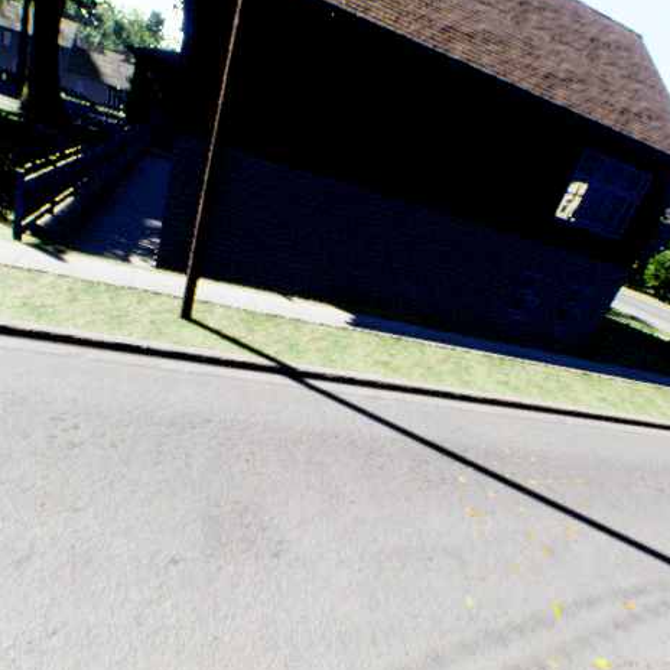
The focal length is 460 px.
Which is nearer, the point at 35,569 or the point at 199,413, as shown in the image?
the point at 35,569

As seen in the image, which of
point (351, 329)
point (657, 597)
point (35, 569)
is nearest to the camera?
point (35, 569)

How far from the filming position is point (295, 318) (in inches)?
350

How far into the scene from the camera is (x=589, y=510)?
593 cm

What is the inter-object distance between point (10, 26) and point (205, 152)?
94.0m

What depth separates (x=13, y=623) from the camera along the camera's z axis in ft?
8.51

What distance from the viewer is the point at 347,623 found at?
3.33 metres

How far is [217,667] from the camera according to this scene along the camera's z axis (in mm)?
2748

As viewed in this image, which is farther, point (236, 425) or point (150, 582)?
point (236, 425)

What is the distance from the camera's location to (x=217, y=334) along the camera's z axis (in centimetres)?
709

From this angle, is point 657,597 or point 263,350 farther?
point 263,350

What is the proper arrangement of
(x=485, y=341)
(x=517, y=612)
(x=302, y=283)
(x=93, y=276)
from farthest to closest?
(x=302, y=283), (x=485, y=341), (x=93, y=276), (x=517, y=612)

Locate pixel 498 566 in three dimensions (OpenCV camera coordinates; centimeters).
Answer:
(156, 223, 442)

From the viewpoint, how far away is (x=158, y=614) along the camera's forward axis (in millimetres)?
2928

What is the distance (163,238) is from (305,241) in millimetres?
3721

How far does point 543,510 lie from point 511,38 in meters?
13.5

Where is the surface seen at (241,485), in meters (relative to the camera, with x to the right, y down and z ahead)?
(-0.90, 1.45, 4.31)

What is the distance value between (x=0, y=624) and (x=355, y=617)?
2.33 metres

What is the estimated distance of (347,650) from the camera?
3133 millimetres

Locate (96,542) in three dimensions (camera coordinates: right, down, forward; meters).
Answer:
(-1.77, 1.54, 3.26)

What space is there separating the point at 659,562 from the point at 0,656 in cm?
632

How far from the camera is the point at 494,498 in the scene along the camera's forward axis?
549cm

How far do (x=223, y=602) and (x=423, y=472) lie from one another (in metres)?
3.01
